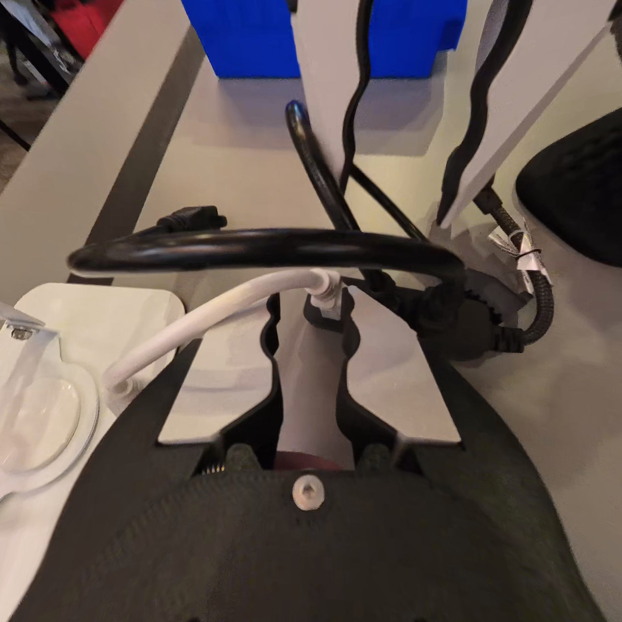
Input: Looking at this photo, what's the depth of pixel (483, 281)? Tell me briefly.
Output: The camera sees pixel (483, 281) at a depth of 180 millimetres.
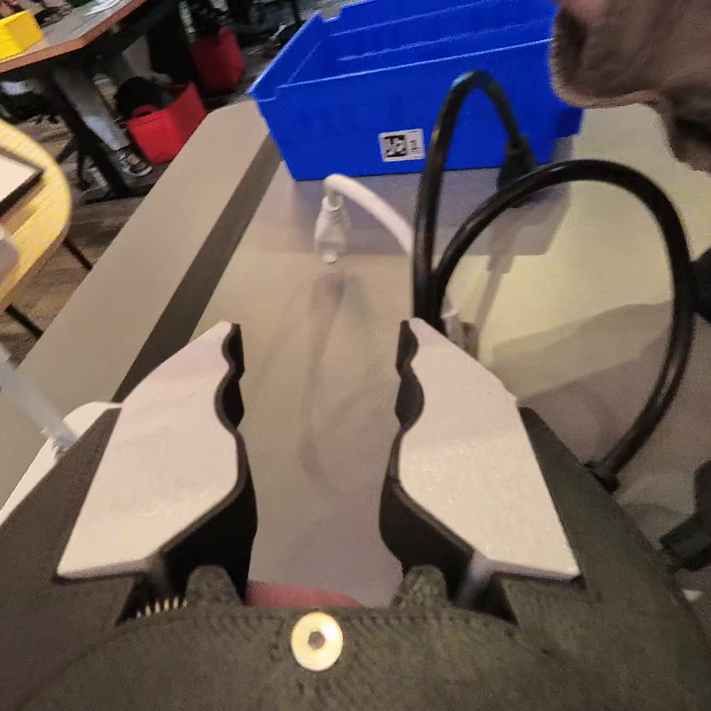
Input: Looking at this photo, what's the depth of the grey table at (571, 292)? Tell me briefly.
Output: The camera sees the grey table at (571, 292) at a depth of 301 millimetres.
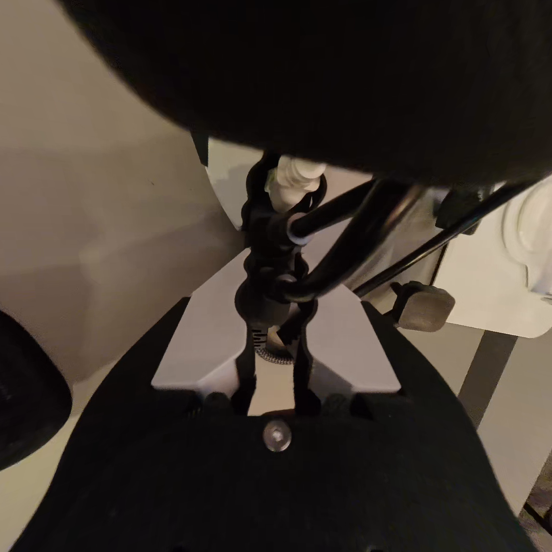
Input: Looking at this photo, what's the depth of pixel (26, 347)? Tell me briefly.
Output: The camera sees pixel (26, 347) at a depth of 157 millimetres.
